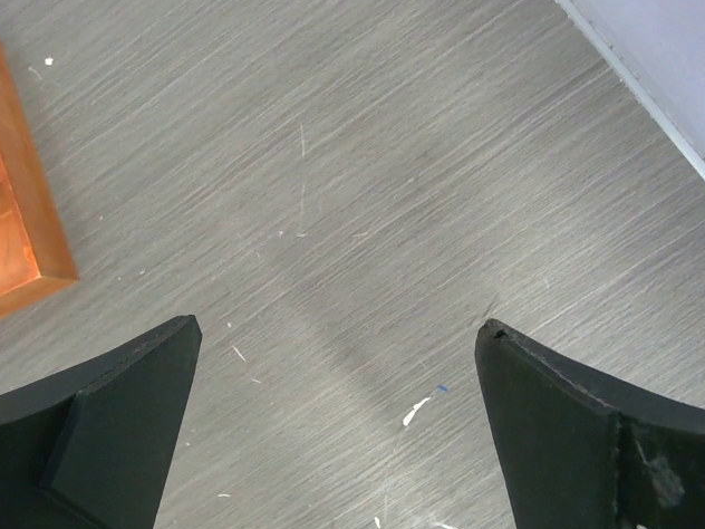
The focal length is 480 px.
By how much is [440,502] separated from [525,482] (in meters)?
0.288

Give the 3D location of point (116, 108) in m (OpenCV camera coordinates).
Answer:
(-0.213, -0.141, 0.431)

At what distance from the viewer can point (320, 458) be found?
37.7cm

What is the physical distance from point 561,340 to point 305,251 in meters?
0.212

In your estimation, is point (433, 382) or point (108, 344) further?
point (108, 344)

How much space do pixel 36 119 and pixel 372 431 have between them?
411mm

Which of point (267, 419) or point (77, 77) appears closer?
point (267, 419)

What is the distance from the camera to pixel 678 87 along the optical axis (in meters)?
0.367

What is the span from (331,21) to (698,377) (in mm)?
406

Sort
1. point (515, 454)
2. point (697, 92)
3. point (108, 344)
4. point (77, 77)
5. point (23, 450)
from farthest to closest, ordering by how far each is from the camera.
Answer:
point (77, 77) > point (108, 344) > point (697, 92) > point (515, 454) > point (23, 450)

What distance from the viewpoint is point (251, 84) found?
0.420m

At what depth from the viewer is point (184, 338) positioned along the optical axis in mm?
138

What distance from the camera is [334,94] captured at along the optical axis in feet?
1.348

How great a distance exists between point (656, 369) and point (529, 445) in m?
0.316

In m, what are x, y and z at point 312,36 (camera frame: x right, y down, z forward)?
(-0.035, -0.198, 0.419)

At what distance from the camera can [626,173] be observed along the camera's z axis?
0.379 meters

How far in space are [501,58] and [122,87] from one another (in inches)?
13.11

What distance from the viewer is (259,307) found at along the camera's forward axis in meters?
0.396

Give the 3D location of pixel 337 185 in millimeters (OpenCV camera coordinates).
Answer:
(-13, -65, 401)

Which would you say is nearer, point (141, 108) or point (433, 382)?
point (433, 382)

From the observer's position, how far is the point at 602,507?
7.8 cm

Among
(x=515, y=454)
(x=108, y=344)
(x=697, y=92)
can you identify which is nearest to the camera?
(x=515, y=454)

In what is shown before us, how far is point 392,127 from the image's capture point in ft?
1.320
